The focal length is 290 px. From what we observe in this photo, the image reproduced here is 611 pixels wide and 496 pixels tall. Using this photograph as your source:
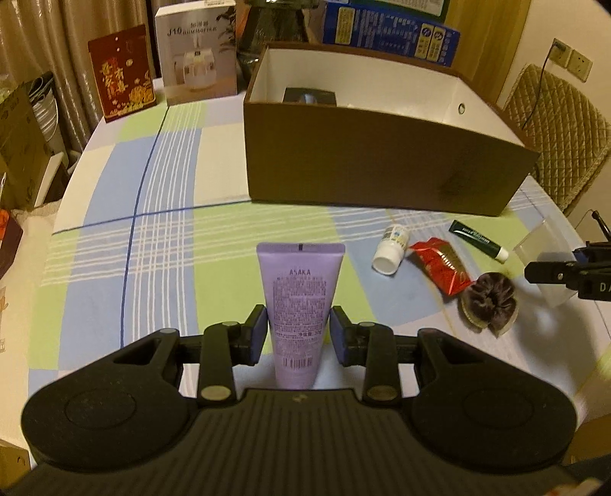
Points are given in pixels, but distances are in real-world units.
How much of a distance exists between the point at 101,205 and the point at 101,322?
16.0 cm

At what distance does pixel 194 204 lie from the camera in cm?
30.4

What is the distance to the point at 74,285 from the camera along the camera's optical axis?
0.226 meters

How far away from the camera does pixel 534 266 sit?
181 millimetres

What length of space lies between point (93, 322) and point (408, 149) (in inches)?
13.48

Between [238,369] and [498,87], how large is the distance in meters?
1.218

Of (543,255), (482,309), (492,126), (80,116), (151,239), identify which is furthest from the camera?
(80,116)

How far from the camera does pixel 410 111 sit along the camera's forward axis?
44.0 centimetres

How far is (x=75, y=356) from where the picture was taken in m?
0.182

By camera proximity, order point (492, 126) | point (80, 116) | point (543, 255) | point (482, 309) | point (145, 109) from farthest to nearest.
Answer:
1. point (80, 116)
2. point (145, 109)
3. point (492, 126)
4. point (482, 309)
5. point (543, 255)

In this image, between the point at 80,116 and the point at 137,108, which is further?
the point at 80,116

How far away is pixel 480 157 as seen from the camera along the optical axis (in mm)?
252

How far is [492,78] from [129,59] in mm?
1113

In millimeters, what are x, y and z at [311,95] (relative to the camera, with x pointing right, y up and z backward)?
(18, 221, -387)

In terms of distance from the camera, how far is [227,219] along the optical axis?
0.295 metres

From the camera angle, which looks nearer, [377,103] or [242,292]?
[242,292]

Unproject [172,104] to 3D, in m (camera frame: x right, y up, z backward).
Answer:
(-0.233, 0.256, -0.443)

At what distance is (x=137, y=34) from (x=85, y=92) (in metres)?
1.170

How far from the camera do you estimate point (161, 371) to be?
0.066 meters

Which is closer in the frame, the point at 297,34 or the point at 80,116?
the point at 297,34

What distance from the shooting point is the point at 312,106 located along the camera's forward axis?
0.219 m

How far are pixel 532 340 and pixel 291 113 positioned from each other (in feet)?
1.115

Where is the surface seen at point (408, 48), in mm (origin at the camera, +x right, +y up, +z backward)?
(213, 380, -430)
